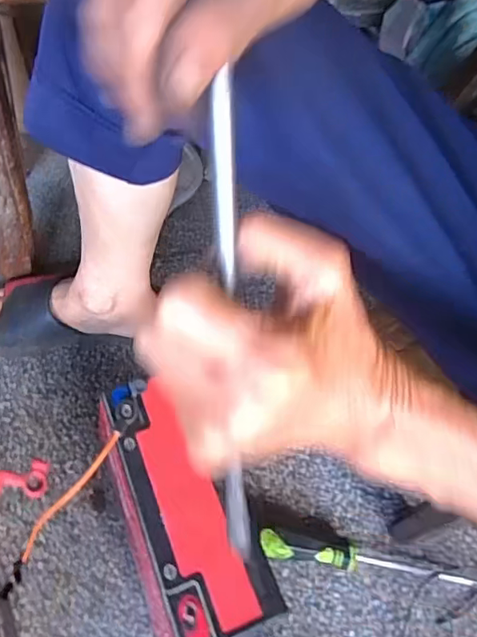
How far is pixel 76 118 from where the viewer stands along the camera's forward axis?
31.5 cm

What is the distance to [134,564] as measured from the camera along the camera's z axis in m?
0.543

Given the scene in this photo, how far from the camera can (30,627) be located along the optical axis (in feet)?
1.647

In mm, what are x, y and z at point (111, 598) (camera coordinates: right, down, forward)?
(-128, 250, 528)

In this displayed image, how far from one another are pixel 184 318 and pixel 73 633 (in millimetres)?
446

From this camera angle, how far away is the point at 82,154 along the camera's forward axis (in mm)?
333

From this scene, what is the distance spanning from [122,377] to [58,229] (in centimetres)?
22.5

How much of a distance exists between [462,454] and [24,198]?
0.417m

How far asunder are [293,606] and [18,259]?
0.442m

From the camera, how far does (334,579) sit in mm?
591

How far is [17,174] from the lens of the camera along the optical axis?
17.57 inches

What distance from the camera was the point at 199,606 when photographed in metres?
0.390

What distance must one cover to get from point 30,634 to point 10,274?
34.8cm

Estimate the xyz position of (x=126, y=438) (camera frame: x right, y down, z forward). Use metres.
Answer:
(-0.093, 0.086, 0.414)

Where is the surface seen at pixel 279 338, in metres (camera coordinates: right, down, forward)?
(0.011, 0.004, 0.191)

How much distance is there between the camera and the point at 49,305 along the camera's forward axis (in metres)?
0.530

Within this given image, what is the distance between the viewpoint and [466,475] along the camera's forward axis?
0.246 meters

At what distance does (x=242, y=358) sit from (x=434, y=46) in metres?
0.846
